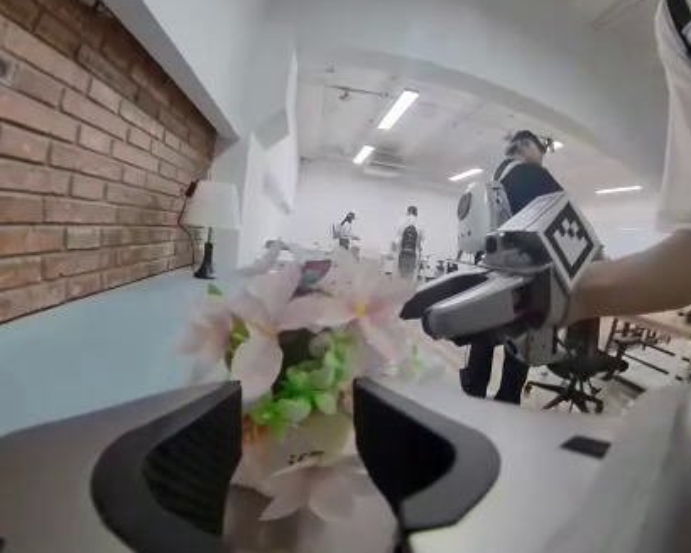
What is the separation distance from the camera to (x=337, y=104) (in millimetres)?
3206

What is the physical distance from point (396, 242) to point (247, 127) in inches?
141.67

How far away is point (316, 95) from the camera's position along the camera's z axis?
299.7 cm

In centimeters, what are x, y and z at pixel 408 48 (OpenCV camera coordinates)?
(44.0, -130.9, 119.6)

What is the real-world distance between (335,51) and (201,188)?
1.21 meters

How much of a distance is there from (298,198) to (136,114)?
395.1 cm

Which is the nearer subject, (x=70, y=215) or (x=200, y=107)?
(x=70, y=215)

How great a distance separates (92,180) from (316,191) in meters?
4.14

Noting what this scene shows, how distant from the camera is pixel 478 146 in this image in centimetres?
401.3

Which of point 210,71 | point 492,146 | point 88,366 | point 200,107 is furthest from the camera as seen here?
point 492,146

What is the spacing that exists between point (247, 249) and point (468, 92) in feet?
5.80

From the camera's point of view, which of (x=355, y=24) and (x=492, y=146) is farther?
(x=492, y=146)

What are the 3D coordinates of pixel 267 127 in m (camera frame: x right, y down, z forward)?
(-0.376, -0.778, 1.152)

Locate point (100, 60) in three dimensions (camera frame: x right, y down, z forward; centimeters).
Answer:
(-50.2, -47.8, 27.4)

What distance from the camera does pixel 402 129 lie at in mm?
3857

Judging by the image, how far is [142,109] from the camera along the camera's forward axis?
1.562 feet

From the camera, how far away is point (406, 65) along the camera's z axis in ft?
4.24

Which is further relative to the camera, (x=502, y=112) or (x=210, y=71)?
(x=502, y=112)

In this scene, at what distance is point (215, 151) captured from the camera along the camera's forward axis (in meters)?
1.05

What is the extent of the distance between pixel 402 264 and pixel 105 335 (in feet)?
14.11

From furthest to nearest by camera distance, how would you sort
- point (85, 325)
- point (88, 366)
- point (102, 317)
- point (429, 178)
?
point (429, 178) → point (102, 317) → point (85, 325) → point (88, 366)

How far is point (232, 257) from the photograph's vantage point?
3.705 ft

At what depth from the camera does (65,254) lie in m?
0.33
